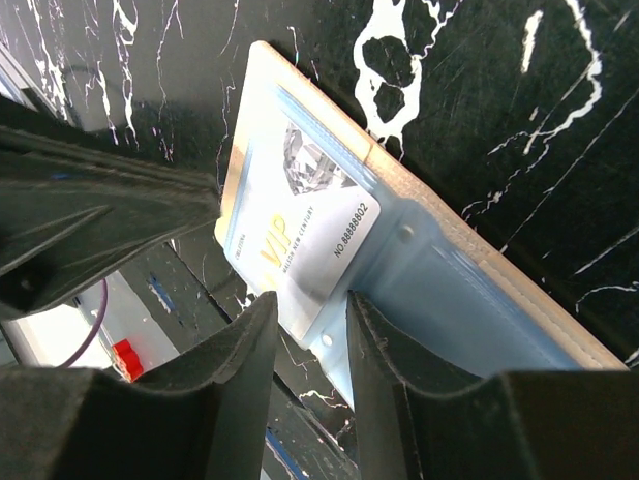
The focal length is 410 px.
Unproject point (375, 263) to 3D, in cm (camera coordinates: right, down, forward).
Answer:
(1.8, 0.8, 13.1)

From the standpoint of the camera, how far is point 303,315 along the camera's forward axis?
6.57 inches

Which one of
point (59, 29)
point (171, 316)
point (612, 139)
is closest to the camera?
point (612, 139)

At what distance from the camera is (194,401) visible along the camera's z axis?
51 mm

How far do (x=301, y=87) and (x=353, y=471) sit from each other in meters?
0.199

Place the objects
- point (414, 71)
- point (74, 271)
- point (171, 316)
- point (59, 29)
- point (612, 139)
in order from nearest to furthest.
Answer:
point (612, 139), point (414, 71), point (74, 271), point (59, 29), point (171, 316)

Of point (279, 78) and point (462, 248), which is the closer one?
point (462, 248)

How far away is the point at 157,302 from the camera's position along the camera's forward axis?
1.171ft

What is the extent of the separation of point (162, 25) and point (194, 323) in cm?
20.7

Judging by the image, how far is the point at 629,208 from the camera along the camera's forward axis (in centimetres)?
8.1

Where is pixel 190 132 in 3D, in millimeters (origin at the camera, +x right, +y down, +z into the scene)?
(-63, -52, 197)

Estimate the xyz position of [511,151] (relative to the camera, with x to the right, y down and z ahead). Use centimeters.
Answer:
(4.4, -2.0, 9.4)

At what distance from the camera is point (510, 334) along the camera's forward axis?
106mm

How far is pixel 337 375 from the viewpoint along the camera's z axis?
0.172 m

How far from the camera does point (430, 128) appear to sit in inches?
4.17

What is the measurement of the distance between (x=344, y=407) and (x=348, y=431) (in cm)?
1.7

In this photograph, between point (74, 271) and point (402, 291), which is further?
point (74, 271)

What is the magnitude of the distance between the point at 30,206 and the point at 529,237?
14.2 cm

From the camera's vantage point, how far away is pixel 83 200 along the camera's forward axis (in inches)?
4.96

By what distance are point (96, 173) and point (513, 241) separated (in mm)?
122

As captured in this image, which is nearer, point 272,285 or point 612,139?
point 612,139

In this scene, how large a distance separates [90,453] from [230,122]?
153 millimetres

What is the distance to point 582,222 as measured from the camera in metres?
0.088
